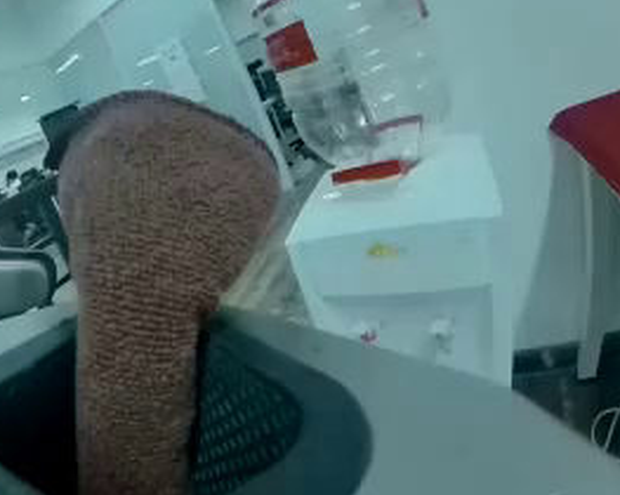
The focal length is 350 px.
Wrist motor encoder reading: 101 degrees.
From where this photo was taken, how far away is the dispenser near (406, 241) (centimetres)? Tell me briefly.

Roughly 50.2 cm.

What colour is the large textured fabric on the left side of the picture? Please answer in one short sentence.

The fabric is brown.

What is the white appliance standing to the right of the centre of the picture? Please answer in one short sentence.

It is a water dispenser.

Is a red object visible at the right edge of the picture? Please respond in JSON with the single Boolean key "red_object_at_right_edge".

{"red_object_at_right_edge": true}

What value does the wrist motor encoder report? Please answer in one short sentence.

The wrist motor encoder reports 101 degrees.

